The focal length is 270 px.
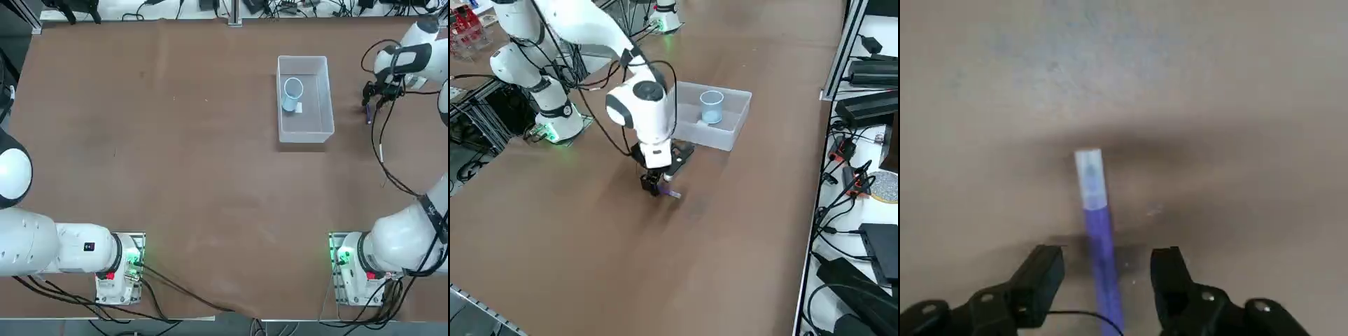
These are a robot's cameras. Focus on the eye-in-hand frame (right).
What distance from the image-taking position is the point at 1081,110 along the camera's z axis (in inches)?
6.39

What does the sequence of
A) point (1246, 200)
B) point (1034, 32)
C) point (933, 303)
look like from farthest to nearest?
point (1246, 200) → point (1034, 32) → point (933, 303)

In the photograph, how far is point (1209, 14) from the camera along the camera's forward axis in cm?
15.4

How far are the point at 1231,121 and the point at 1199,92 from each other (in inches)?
1.08

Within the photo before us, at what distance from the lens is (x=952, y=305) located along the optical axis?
0.185m

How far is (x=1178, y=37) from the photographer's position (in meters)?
0.156

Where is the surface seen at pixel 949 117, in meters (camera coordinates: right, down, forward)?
(-0.106, -0.032, 0.161)

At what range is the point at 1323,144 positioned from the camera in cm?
17.1

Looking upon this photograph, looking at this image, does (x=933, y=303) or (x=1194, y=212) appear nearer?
(x=933, y=303)

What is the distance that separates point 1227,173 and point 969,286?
0.618 ft

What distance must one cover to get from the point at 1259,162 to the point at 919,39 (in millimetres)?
214

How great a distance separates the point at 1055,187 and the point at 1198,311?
11.3cm

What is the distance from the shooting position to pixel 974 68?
15.6 cm

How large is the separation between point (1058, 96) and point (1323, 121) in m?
0.164

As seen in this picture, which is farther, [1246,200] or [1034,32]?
[1246,200]

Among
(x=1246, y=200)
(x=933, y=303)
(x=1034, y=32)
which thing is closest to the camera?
(x=933, y=303)

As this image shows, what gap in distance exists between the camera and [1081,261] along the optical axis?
18.2 cm

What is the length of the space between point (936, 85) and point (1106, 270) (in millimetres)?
152

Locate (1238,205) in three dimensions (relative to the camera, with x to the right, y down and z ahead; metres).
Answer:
(0.074, 0.023, 0.178)

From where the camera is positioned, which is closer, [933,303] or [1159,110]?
[933,303]

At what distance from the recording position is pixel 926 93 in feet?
0.517

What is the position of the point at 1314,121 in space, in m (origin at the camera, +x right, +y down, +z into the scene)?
(0.118, -0.031, 0.168)

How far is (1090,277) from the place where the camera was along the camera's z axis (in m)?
0.184
